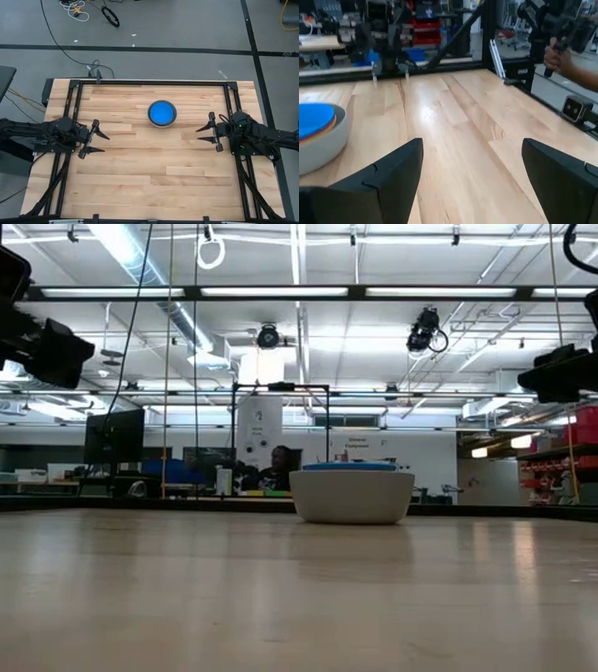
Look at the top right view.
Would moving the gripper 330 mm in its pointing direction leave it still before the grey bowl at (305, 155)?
no
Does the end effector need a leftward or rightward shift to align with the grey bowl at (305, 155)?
left
